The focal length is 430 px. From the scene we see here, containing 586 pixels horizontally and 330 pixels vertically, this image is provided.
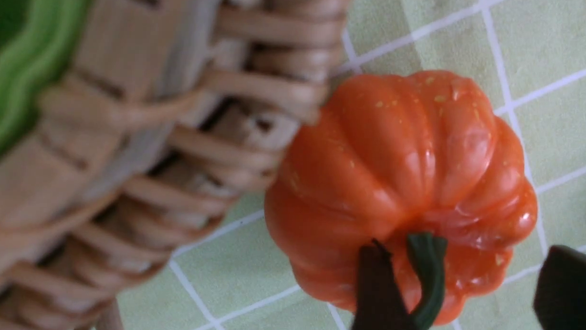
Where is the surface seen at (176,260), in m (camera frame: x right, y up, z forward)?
(-0.048, -0.040, 0.178)

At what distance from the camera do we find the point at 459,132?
0.118 m

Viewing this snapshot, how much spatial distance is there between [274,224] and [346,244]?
24 mm

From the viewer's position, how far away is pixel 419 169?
0.116m

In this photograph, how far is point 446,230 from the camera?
129 mm

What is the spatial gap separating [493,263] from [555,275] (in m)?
0.022

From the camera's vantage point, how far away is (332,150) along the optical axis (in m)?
0.120

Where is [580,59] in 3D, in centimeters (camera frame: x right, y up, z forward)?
(11.2, 4.1, 16.7)

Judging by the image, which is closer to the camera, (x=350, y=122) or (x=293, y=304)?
(x=350, y=122)

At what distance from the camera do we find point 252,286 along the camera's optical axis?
0.186 meters

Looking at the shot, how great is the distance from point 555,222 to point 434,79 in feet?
0.358

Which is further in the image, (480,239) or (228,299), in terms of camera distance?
(228,299)

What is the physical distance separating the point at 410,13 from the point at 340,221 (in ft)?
0.271

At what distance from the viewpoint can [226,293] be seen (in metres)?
0.186

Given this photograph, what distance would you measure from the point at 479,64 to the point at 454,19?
0.066ft

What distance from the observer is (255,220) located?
175 millimetres

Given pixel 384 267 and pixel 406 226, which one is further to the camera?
pixel 406 226

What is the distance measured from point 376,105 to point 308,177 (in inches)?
1.09

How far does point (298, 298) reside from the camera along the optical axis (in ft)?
0.624

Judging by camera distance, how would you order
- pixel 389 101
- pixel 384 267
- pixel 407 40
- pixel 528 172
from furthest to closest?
pixel 528 172
pixel 407 40
pixel 389 101
pixel 384 267

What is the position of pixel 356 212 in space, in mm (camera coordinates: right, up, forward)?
(17, -13, 118)

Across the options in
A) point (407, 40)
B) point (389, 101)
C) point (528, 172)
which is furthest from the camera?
point (528, 172)

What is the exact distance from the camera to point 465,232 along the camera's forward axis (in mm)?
130
